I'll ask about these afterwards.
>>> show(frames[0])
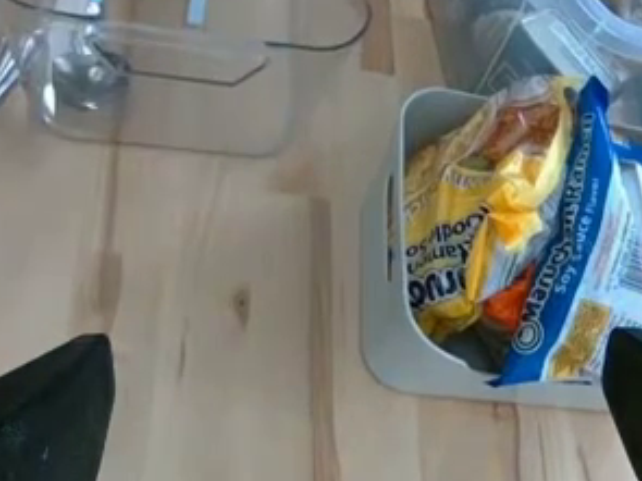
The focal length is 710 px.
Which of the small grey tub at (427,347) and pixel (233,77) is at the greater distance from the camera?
Pixel (233,77)
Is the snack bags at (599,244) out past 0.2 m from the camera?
Yes
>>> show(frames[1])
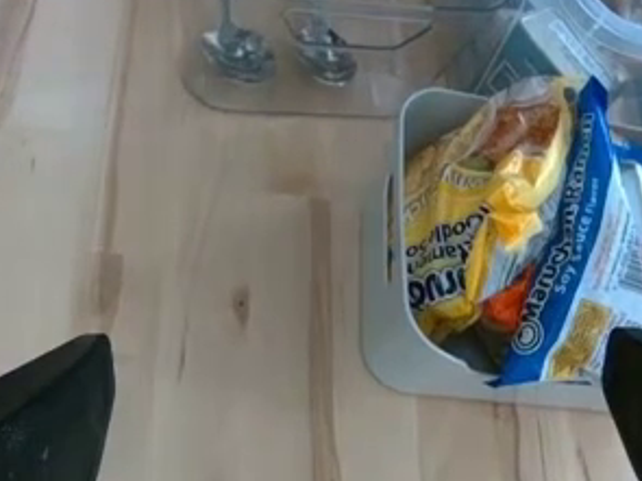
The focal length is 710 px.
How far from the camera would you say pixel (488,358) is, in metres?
0.327 m
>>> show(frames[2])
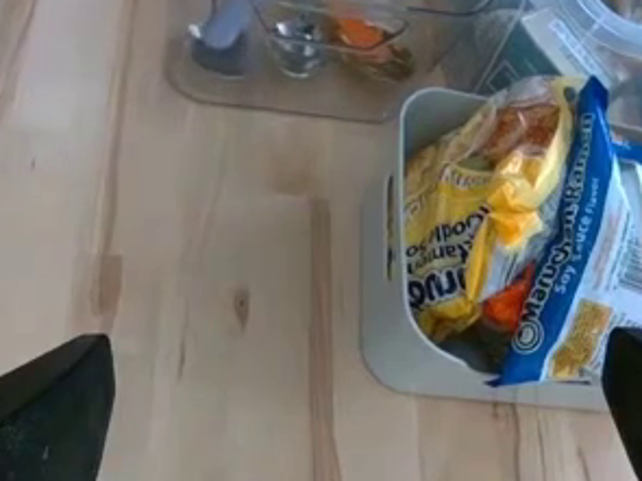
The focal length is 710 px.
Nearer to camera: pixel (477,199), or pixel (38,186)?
Pixel (477,199)
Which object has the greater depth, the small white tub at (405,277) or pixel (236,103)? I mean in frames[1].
Pixel (236,103)
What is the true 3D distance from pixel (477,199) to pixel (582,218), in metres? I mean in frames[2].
0.043 m
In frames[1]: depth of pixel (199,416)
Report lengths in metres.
0.332 m
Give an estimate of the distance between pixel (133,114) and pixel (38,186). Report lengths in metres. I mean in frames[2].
0.068 m
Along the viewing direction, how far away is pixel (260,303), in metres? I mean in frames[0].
0.365 m
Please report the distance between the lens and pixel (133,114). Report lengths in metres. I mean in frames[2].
0.393 m
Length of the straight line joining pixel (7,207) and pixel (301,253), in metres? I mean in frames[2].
0.151 m
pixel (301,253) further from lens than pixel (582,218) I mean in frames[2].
Yes
